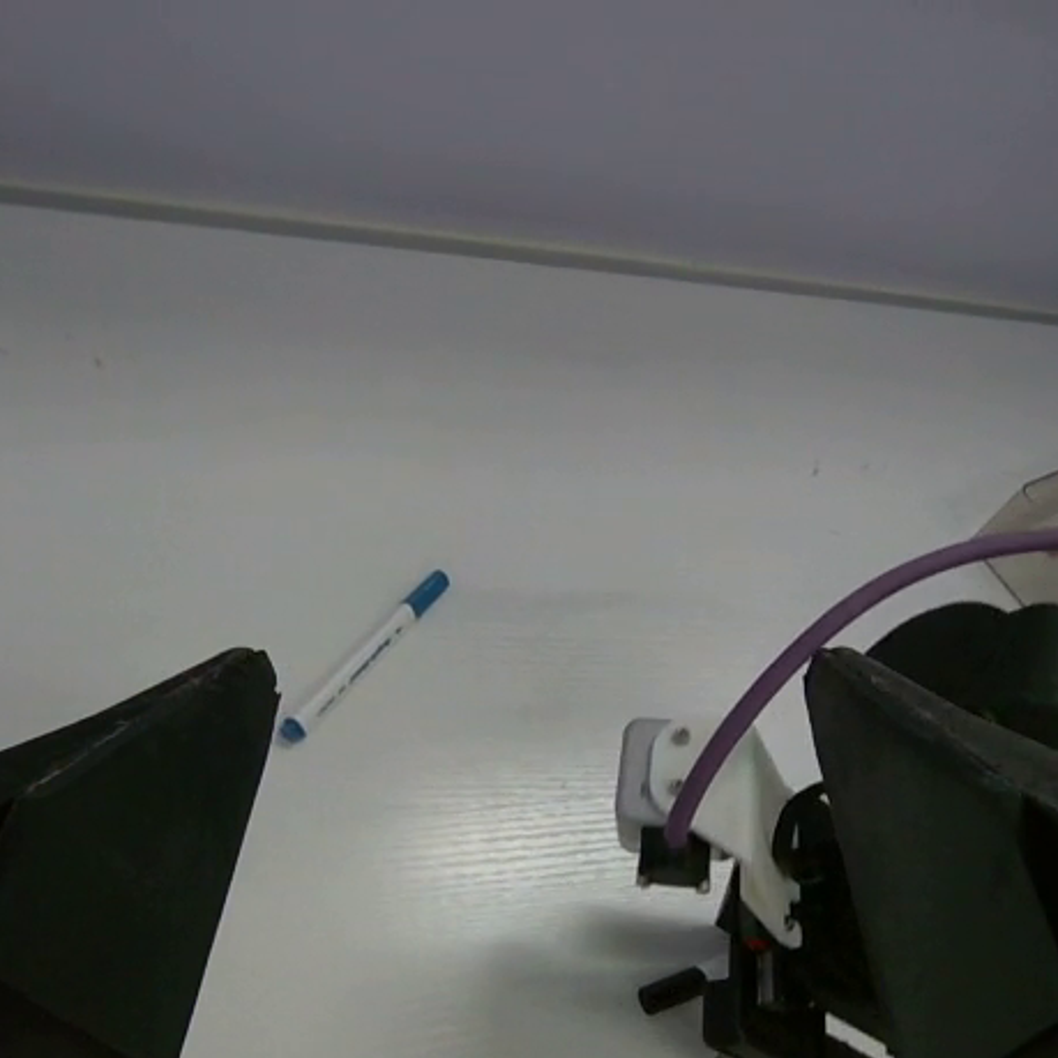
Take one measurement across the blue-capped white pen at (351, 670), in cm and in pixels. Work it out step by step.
Physical size ≈ 12.0 cm
Edges: (284, 738), (447, 575)
Size in the image = √((447 − 284)² + (738 − 575)²) = 231 px
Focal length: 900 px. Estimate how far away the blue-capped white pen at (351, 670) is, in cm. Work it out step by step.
Depth = focal length × physical size / size in the image = 900 × 12.0 / 231 = 46.8 cm
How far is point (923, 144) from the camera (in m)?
0.70
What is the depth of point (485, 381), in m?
0.59
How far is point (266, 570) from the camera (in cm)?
47.5
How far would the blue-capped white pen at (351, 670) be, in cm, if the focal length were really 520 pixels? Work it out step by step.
Depth = focal length × physical size / size in the image = 520 × 12.0 / 231 = 27.0 cm
